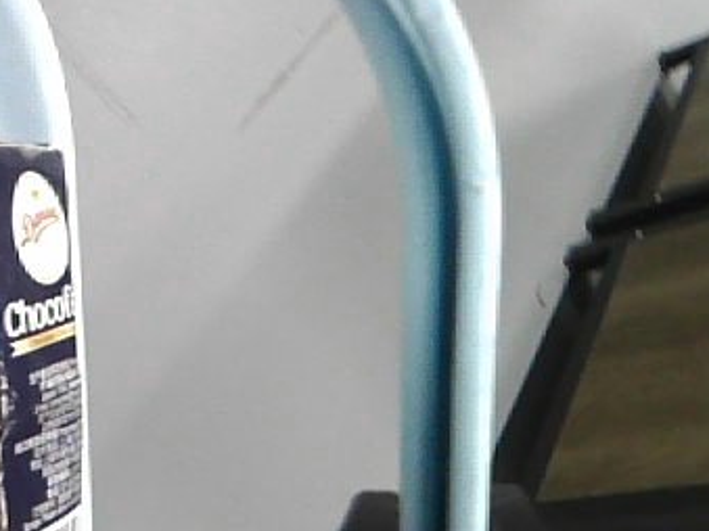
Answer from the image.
- the surface at (645, 9) depth estimate: 2.43m
- lens-to-surface at (224, 220) distance: 1.36m
- the surface at (701, 24) to the surface at (415, 86) dist: 2.78m
- closest between the surface at (657, 162) and the surface at (415, 86): the surface at (415, 86)
- the surface at (544, 469) z distance from camera: 1.52m
